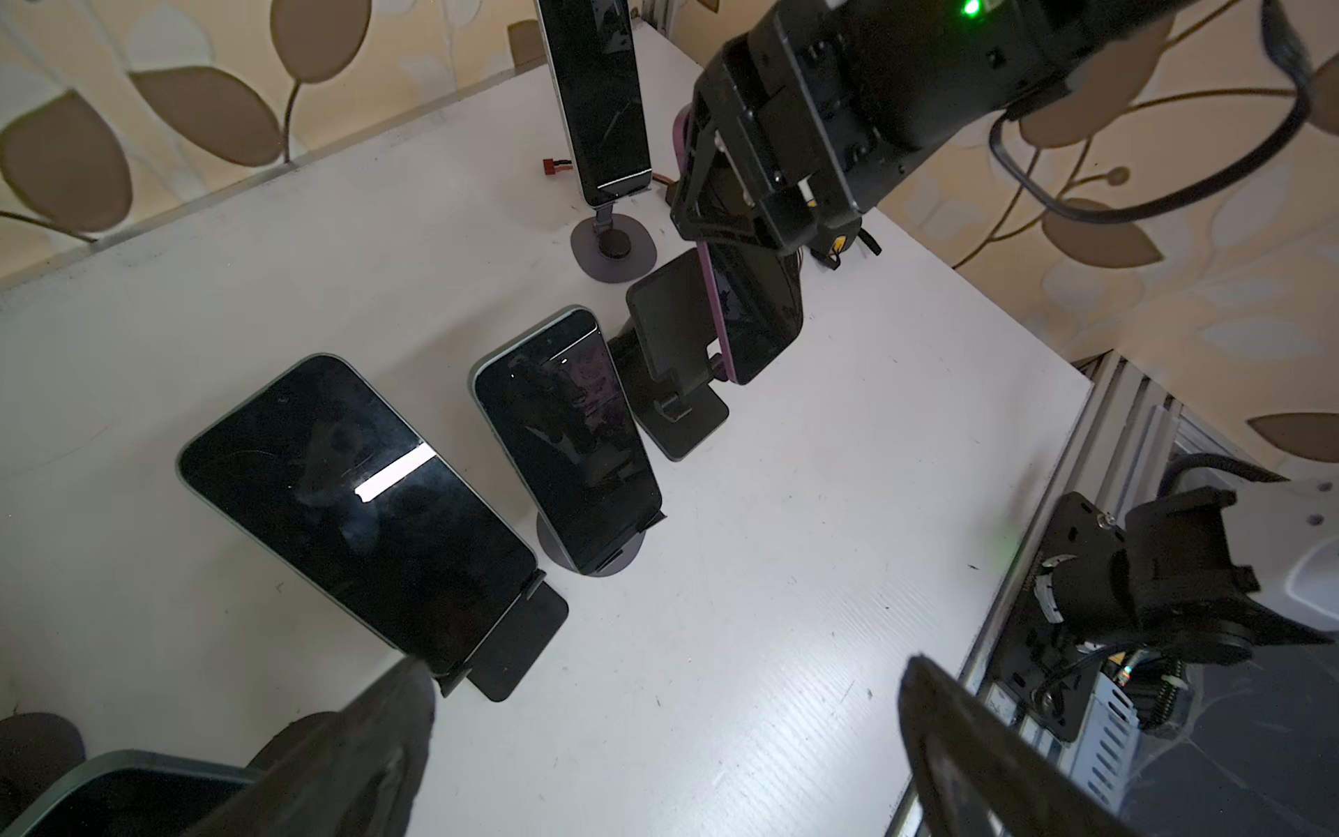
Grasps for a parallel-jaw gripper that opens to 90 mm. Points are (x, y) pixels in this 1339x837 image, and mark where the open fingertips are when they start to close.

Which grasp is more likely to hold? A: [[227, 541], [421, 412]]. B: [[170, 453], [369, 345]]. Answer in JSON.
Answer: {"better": "A", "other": "slips"}

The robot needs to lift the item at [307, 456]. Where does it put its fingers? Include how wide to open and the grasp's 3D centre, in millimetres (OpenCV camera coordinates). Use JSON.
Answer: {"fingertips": [[292, 596], [440, 432]], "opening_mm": 90, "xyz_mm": [-143, 40, 224]}

